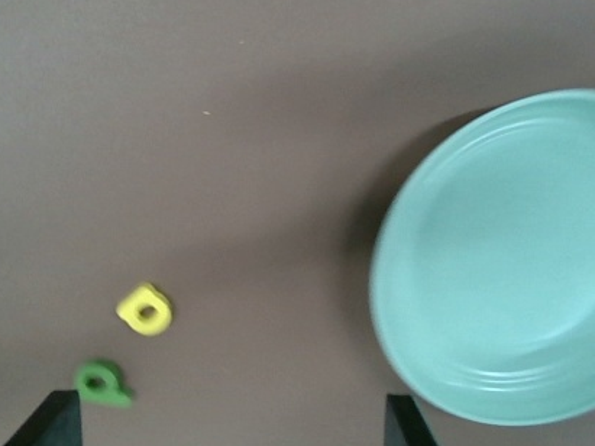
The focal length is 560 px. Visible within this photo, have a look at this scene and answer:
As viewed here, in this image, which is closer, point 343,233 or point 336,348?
point 343,233

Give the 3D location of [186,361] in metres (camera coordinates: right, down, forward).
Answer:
(-0.066, 0.082, 0.332)

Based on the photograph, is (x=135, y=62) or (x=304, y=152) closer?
(x=135, y=62)

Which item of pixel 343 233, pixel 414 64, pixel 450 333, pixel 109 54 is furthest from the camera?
pixel 450 333

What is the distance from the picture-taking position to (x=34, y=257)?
0.992ft

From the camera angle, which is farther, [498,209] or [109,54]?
[498,209]

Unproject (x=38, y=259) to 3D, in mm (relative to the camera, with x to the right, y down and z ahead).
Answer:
(-143, 20, 303)

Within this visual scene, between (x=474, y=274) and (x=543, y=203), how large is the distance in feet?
0.18

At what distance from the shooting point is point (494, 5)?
0.29 m

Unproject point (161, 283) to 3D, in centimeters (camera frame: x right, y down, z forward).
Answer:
(-7.7, 3.4, 31.6)

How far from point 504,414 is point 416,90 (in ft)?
0.66

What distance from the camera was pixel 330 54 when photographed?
290mm

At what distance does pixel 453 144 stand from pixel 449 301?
9.9 centimetres

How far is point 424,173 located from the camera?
29.6 cm

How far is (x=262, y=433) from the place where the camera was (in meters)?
0.35

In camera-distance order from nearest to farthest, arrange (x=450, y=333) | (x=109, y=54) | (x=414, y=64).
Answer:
(x=109, y=54) < (x=414, y=64) < (x=450, y=333)

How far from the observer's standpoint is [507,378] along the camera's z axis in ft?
1.16

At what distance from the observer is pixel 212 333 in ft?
1.08

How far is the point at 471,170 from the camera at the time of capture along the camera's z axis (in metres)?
0.31

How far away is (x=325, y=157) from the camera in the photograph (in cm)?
30.5

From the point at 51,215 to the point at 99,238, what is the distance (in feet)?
0.09

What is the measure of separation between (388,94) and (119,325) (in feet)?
0.65

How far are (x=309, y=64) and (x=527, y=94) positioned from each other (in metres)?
0.12
